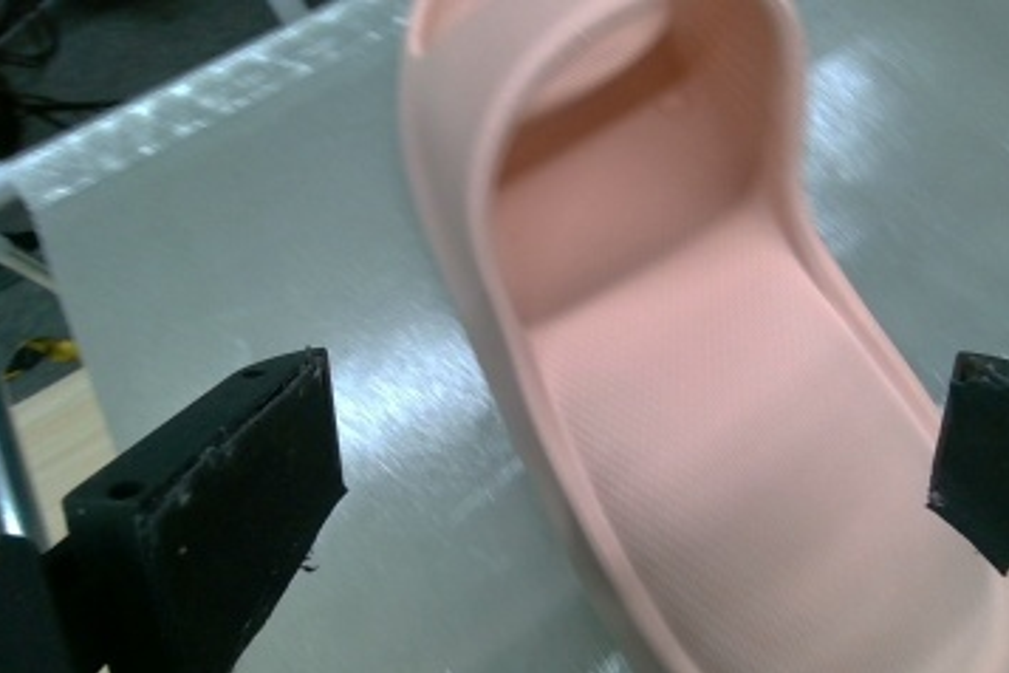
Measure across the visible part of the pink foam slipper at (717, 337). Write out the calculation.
Actual size ~ 11.0 cm
Edge pixels: (506, 420), (848, 286)
Apparent size = sqrt((848 - 506)**2 + (420 - 286)**2) = 367 px
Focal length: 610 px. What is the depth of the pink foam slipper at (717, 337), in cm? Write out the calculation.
Distance from the camera = focal length * actual size / apparent size = 610 * 11.0 / 367 = 18.3 cm
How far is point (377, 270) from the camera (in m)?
0.19
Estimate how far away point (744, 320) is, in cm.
18.4
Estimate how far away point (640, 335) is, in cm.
18.3
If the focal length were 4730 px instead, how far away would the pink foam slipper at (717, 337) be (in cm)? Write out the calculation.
Distance from the camera = focal length * actual size / apparent size = 4730 * 11.0 / 367 = 141.8 cm
